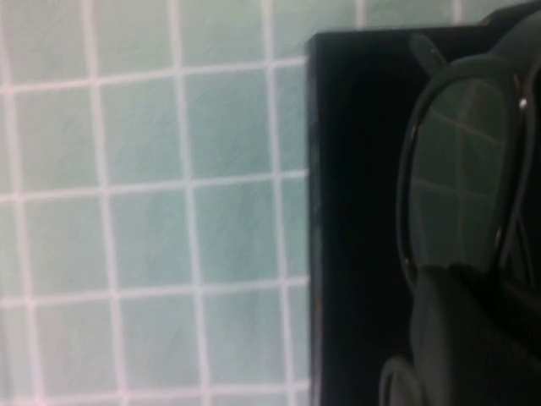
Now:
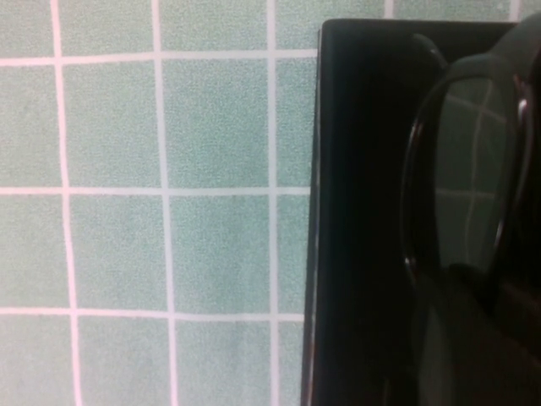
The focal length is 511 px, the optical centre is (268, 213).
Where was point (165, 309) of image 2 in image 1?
[192, 284]
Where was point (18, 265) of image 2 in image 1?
[65, 255]
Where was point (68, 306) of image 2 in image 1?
[109, 288]
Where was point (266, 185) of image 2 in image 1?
[270, 171]
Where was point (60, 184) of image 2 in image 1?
[99, 185]
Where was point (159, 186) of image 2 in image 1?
[182, 179]
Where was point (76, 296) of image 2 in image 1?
[116, 279]
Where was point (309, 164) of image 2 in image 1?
[306, 152]
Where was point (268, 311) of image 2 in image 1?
[278, 277]
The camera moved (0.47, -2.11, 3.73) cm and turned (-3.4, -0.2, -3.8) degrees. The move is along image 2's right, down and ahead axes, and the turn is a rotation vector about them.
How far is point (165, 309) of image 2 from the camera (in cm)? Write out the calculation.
Match in image 1: (192, 284)
Lens distortion: small
Without the rotation = (192, 284) rotated by (3.4, 0.2, 3.8) degrees = (191, 248)
Parallax in y = 248 - 309 = -61 px
Pixels from centre = 248 - 213 = 35 px
Depth = (focal length × move down - pixels from centre × move ahead) / parallax = (511 × (-2.11) - 35 × 3.73) / (-61) = (-1078.21 - 130.55) / (-61) = -1208.76 / (-61) = 19.8 cm
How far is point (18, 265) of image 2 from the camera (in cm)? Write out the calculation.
Match in image 1: (65, 255)
Lens distortion: small
Without the rotation = (65, 255) rotated by (3.4, 0.2, 3.8) degrees = (66, 211)
Parallax in y = 211 - 265 = -54 px
Pixels from centre = 211 - 213 = -2 px
Depth = (focal length × move down - pixels from centre × move ahead) / parallax = (511 × (-2.11) - (-2) × 3.73) / (-54) = (-1078.21 - (-7.46)) / (-54) = -1070.75 / (-54) = 19.8 cm
